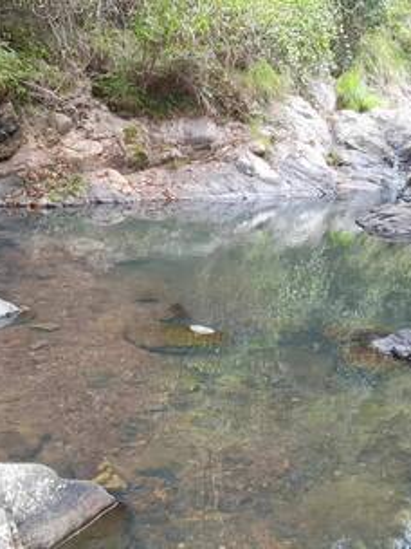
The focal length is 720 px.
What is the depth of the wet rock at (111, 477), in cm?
348.1
